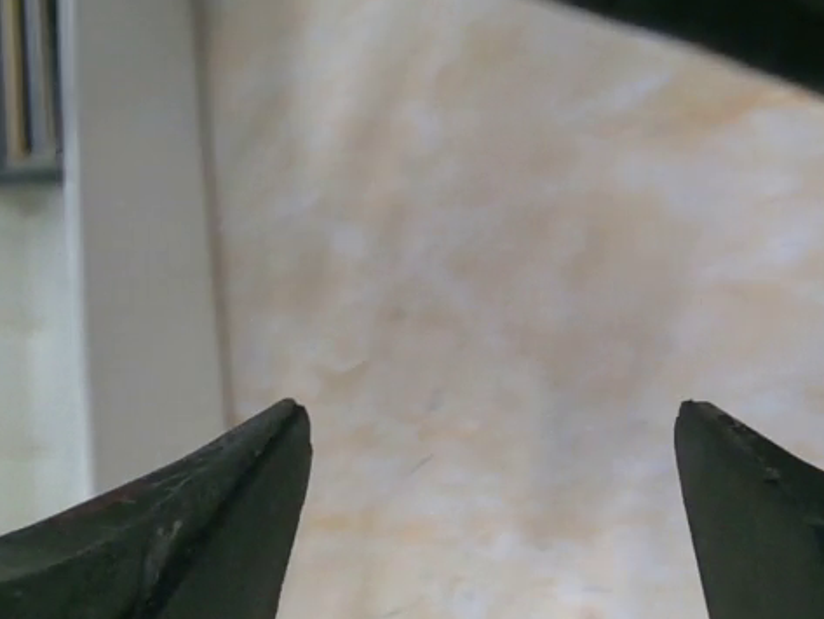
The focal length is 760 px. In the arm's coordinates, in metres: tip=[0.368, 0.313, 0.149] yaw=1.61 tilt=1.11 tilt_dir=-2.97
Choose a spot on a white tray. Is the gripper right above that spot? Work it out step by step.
White tray: at (35, 379)
Spot straight below the gripper: (593, 444)
Offset right in the picture ≈ -0.250 m
Offset up in the picture ≈ 0.029 m
Picture right, in the arm's axes = (cos(yaw), sin(yaw)) = (cos(1.61), sin(1.61)) = (-0.039, 0.999)
Picture up, in the arm's axes = (-sin(yaw), cos(yaw)) = (-0.999, -0.039)
Move = offset right * picture right + offset up * picture up = -0.250 * (-0.039, 0.999) + 0.029 * (-0.999, -0.039) = (-0.019, -0.251) m
Target = tip + move = (0.368, 0.313) + (-0.019, -0.251) = (0.349, 0.062) m
Distance to move = sqrt((-0.019)^2 + (-0.251)^2) = 0.252 m
Lined up (within 0.02 m)? 0.252 >= 0.02, so no
